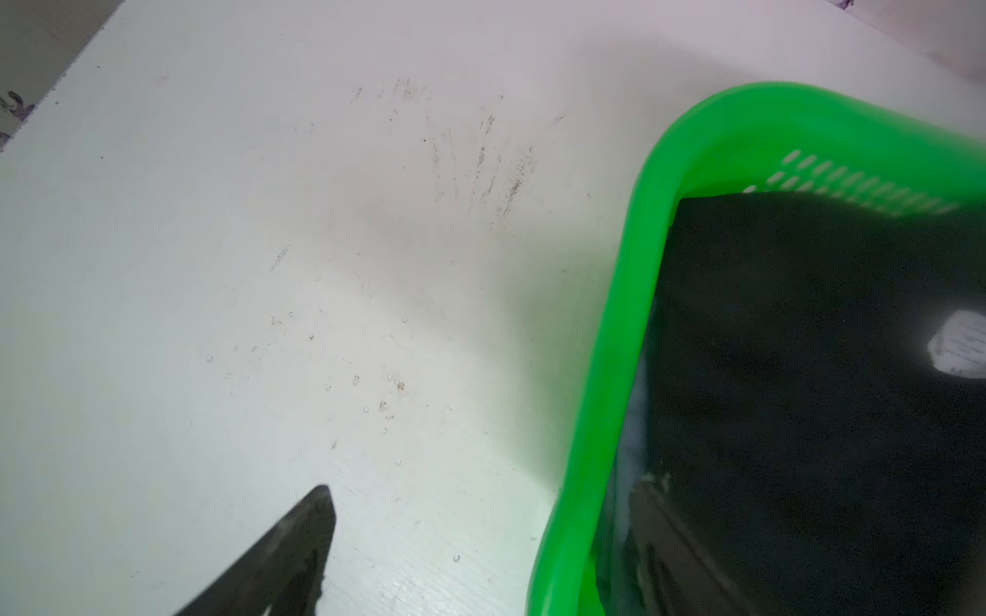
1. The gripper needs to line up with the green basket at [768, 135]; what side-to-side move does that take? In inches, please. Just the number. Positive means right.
4.8
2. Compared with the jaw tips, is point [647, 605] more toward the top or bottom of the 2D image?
bottom
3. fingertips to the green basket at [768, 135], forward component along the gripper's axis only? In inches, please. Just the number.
4.0
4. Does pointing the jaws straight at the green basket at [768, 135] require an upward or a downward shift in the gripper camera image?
up
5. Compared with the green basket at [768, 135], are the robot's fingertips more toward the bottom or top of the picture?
bottom
